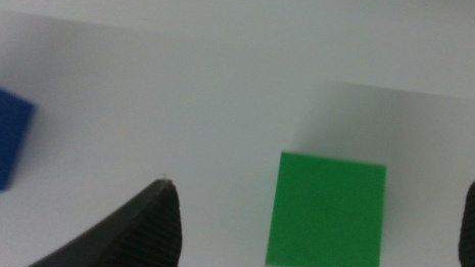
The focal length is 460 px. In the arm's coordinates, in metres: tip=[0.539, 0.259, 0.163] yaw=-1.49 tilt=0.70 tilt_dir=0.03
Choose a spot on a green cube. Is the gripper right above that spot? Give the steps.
Green cube: pixel (327, 214)
Spot straight below the gripper: (297, 241)
Offset right in the picture ≈ 0.014 m
Offset up in the picture ≈ 0.012 m
Picture right, in the arm's axes = (cos(yaw), sin(yaw)) = (cos(-1.49), sin(-1.49)) = (0.081, -0.997)
Picture up, in the arm's axes = (-sin(yaw), cos(yaw)) = (0.997, 0.081)
Move = offset right × picture right + offset up × picture up = 0.014 × (0.081, -0.997) + 0.012 × (0.997, 0.081) = (0.013, -0.013) m
Target = tip + move = (0.539, 0.259) + (0.013, -0.013) = (0.552, 0.246) m
Distance to move = √(0.013² + (-0.013)²) = 0.018 m
Lined up (within 0.02 m)? 0.018 < 0.02, so yes
